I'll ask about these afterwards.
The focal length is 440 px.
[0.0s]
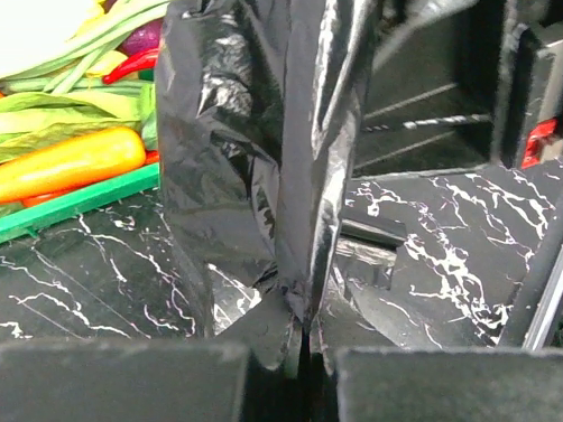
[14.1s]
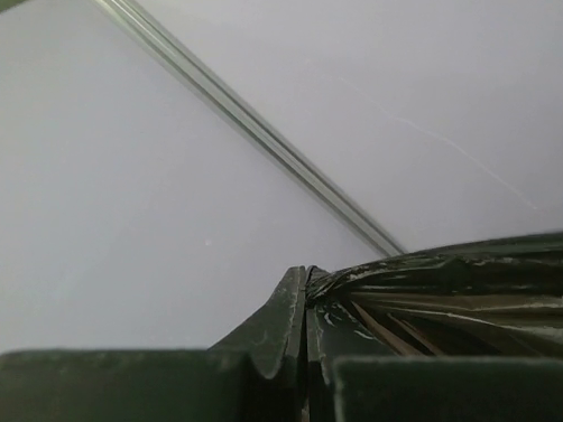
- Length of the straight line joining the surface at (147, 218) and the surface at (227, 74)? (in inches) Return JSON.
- {"result_in": 10.4}
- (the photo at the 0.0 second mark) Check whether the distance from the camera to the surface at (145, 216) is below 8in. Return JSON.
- {"result": false}
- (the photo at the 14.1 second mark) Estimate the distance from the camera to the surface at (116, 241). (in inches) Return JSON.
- {"result_in": 19.0}
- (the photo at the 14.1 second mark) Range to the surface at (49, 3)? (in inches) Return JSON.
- {"result_in": 22.0}
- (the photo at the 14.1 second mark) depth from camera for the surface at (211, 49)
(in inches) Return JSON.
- {"result_in": 25.1}
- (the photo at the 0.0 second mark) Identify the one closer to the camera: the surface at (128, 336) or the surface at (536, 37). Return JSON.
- {"result": "surface at (536, 37)"}
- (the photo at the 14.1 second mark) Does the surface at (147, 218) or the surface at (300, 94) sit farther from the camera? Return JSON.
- {"result": "surface at (300, 94)"}
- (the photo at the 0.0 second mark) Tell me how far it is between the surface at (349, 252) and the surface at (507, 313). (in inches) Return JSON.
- {"result_in": 8.4}
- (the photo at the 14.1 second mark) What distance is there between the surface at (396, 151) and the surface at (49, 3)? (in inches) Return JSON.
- {"result_in": 19.7}
